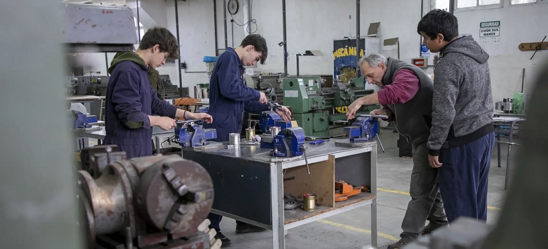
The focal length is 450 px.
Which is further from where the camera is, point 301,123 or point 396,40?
point 396,40

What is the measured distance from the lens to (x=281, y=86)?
20.9 ft

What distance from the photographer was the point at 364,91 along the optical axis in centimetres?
600

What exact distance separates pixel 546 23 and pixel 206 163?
5.33 meters

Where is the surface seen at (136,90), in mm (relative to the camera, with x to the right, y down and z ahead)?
(-651, -162, 2117)

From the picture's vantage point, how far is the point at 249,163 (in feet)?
6.98

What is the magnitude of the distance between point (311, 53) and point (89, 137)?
4292 millimetres

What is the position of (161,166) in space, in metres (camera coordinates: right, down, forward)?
(-0.19, 0.07, 0.75)

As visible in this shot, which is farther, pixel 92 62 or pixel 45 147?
pixel 92 62

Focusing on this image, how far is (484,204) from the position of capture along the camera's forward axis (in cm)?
227

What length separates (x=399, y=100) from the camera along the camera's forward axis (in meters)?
2.27

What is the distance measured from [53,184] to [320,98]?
502cm

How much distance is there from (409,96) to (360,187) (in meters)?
0.59

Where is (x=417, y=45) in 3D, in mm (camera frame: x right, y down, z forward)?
(2233, -1235, 6992)

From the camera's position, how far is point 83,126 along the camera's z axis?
3574 mm

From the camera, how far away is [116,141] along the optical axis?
2.16 metres

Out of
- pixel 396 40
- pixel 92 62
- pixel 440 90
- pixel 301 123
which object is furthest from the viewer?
pixel 396 40

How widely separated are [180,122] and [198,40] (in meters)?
8.25

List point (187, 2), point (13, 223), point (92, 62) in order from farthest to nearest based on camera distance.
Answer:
point (187, 2) → point (92, 62) → point (13, 223)

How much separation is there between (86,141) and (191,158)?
2.17 metres

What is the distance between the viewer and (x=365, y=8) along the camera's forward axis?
24.9 ft

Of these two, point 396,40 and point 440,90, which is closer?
point 440,90

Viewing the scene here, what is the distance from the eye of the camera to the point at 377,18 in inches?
294
